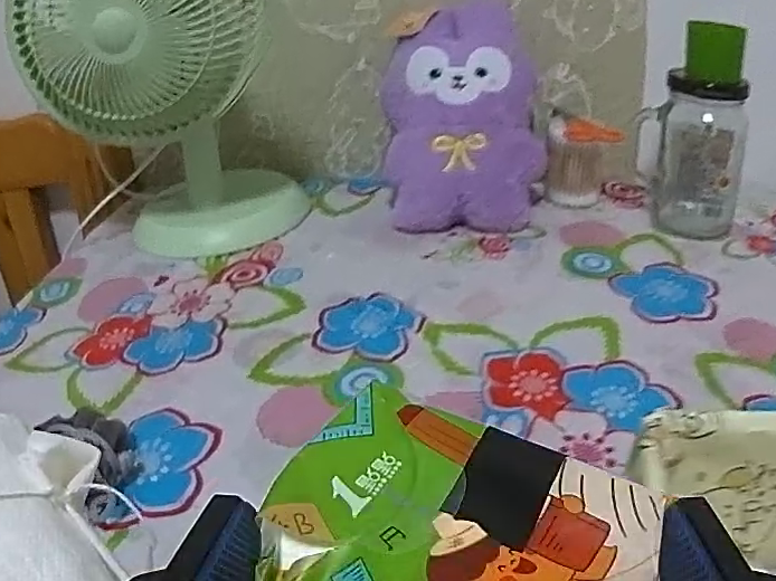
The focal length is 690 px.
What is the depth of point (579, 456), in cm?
35.5
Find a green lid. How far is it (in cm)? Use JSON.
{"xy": [716, 55], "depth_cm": 50.0}
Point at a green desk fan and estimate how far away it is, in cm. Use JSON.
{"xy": [140, 35], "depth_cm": 42.1}
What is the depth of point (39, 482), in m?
0.126
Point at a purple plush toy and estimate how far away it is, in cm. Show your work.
Pixel: (457, 122)
Endpoints: (385, 118), (533, 114)
Size in the image = sqrt((533 - 385)**2 + (118 - 114)**2) = 148 px
Real size ~ 13.0 cm
Distance = focal length * real size / size in the image = 690 * 13.0 / 148 = 60.6 cm
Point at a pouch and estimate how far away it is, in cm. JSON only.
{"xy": [0, 558], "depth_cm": 10.5}
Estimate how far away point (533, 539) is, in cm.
11.4
